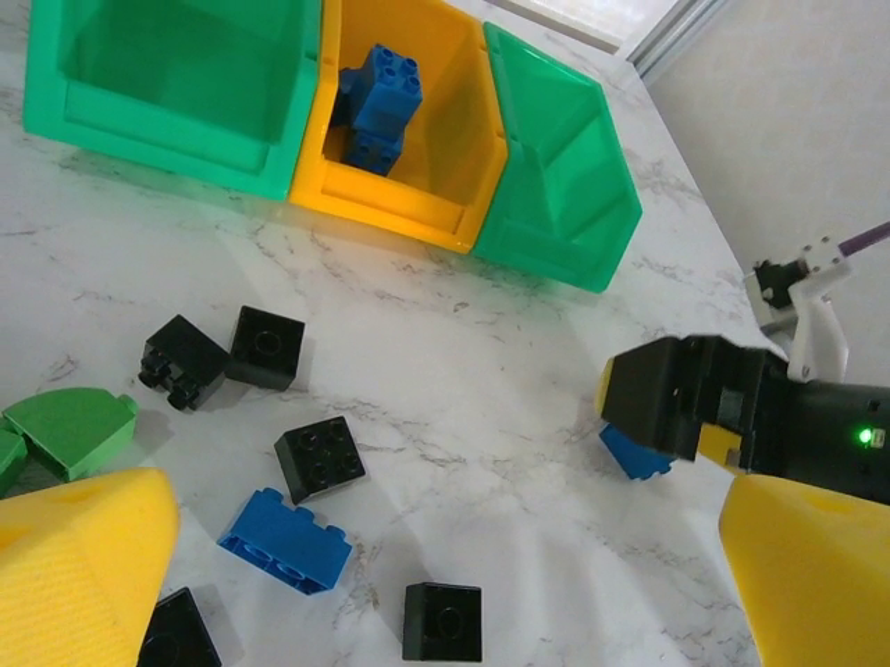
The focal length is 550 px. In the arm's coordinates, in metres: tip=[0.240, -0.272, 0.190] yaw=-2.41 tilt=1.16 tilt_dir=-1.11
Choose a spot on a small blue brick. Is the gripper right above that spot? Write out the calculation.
Small blue brick: pixel (276, 538)
Where the gripper would land: (226, 597)
Gap right in the image ≈ 0.008 m
Gap up in the image ≈ 0.020 m
Image right, in the arm's axes = (cos(yaw), sin(yaw)) = (cos(-2.41), sin(-2.41)) = (-0.744, -0.668)
Image up, in the arm's axes = (-sin(yaw), cos(yaw)) = (0.668, -0.744)
Move = gap right · image right + gap up · image up = 0.008 · (-0.744, -0.668) + 0.020 · (0.668, -0.744) = (0.007, -0.020) m
New position = tip + move = (0.240, -0.272) + (0.007, -0.020) = (0.247, -0.292) m
Distance to move = √(0.007² + (-0.020)²) = 0.021 m
Lined up (within 0.02 m)? 0.021 ≥ 0.02, so no
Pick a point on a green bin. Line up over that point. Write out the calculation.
Green bin: pixel (563, 214)
Where the gripper would land: (226, 597)
Gap right in the image ≈ 0.204 m
Gap up in the image ≈ 0.306 m
Image right, in the arm's axes = (cos(yaw), sin(yaw)) = (cos(-2.41), sin(-2.41)) = (-0.744, -0.668)
Image up, in the arm's axes = (-sin(yaw), cos(yaw)) = (0.668, -0.744)
Move = gap right · image right + gap up · image up = 0.204 · (-0.744, -0.668) + 0.306 · (0.668, -0.744) = (0.053, -0.364) m
New position = tip + move = (0.240, -0.272) + (0.053, -0.364) = (0.293, -0.636) m
Distance to move = √(0.053² + (-0.364)²) = 0.368 m
Already lined up (within 0.02 m)? 0.368 ≥ 0.02, so no
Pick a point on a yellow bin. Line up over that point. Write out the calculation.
Yellow bin: pixel (434, 200)
Where the gripper would land: (226, 597)
Gap right in the image ≈ 0.064 m
Gap up in the image ≈ 0.221 m
Image right, in the arm's axes = (cos(yaw), sin(yaw)) = (cos(-2.41), sin(-2.41)) = (-0.744, -0.668)
Image up, in the arm's axes = (-sin(yaw), cos(yaw)) = (0.668, -0.744)
Move = gap right · image right + gap up · image up = 0.064 · (-0.744, -0.668) + 0.221 · (0.668, -0.744) = (0.100, -0.207) m
New position = tip + move = (0.240, -0.272) + (0.100, -0.207) = (0.340, -0.479) m
Distance to move = √(0.100² + (-0.207)²) = 0.230 m
Already lined up (within 0.02 m)? 0.230 ≥ 0.02, so no
